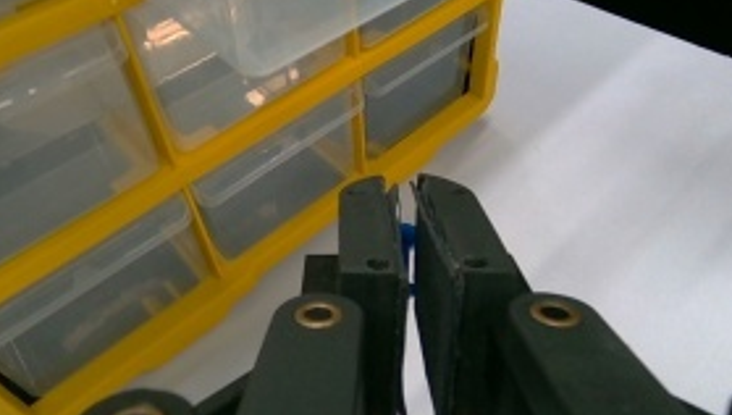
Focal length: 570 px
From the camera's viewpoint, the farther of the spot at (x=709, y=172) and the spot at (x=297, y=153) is the spot at (x=709, y=172).
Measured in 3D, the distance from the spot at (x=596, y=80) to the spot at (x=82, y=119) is 41.6 cm.
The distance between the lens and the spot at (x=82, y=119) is 22.5 cm.
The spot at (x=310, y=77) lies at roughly 31.2 cm from the camera.
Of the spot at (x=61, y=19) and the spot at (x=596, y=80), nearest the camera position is the spot at (x=61, y=19).
